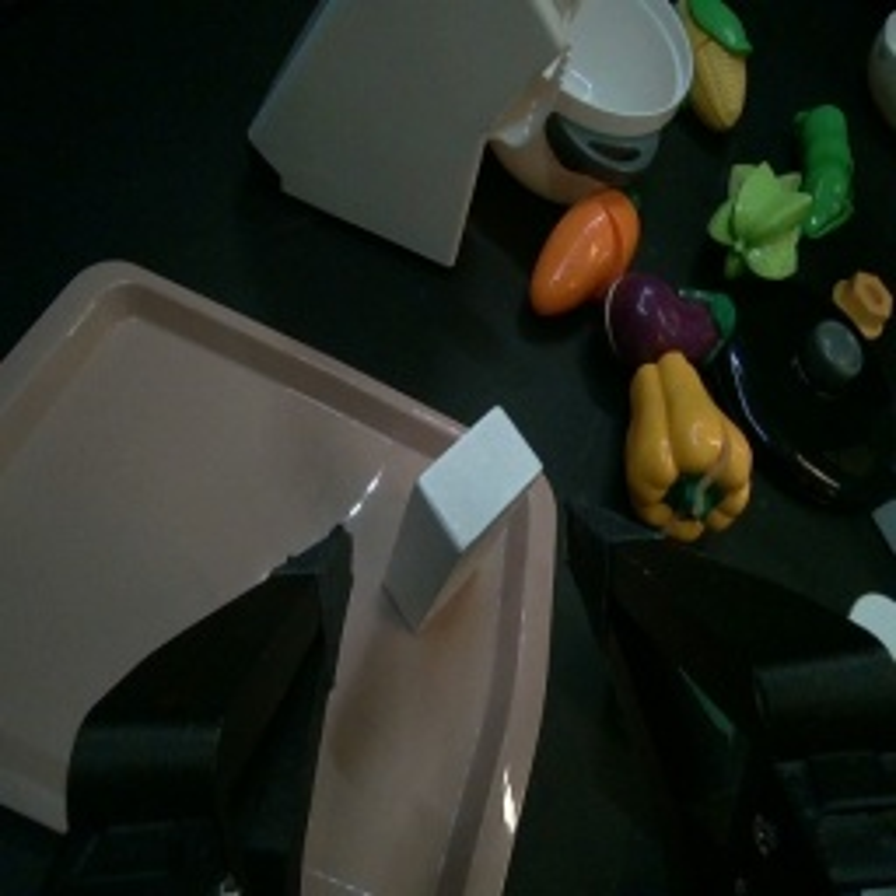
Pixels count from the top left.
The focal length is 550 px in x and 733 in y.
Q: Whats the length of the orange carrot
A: 7.1 cm
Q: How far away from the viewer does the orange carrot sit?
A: 28.0 cm
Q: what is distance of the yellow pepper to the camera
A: 22.4 cm
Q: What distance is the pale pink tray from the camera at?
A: 21.6 cm
